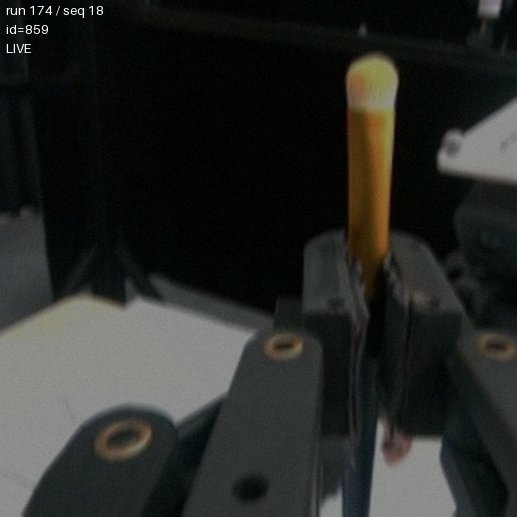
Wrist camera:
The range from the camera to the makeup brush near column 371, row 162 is 0.087 metres.
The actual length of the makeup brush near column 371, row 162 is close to 0.047 metres.
